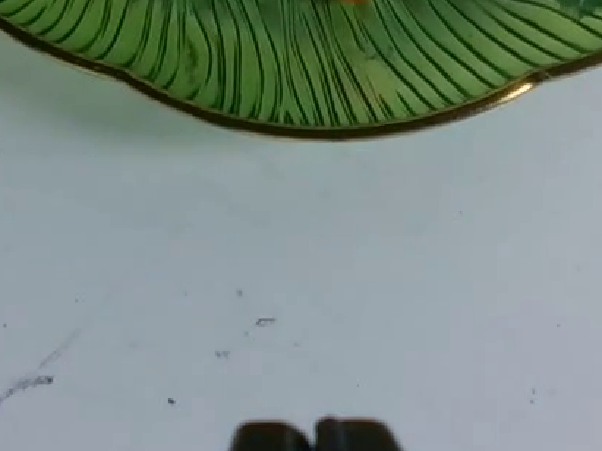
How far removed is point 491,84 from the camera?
0.298 meters

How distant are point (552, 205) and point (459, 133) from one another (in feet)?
0.095

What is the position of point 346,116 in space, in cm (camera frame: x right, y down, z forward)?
(1.0, -2.5, 29.9)

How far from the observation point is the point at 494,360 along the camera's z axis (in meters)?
0.330

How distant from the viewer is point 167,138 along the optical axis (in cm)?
33.5

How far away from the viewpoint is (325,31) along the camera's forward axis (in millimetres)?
319

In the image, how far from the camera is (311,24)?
12.63 inches

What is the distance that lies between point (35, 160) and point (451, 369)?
0.385ft

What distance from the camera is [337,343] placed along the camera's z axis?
0.333 meters

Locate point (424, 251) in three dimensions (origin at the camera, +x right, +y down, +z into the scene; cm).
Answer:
(3.1, 0.6, 33.2)

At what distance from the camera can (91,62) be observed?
11.61 inches

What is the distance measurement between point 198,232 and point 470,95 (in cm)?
8.0

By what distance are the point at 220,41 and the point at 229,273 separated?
0.059 metres

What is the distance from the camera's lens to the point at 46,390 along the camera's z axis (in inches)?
13.25

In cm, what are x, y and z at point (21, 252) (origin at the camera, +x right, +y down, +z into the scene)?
(-7.1, 0.7, 33.7)

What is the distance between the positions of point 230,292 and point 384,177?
4.8 cm

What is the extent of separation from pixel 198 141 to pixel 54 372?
2.72 inches

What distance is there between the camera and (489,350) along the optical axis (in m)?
0.330
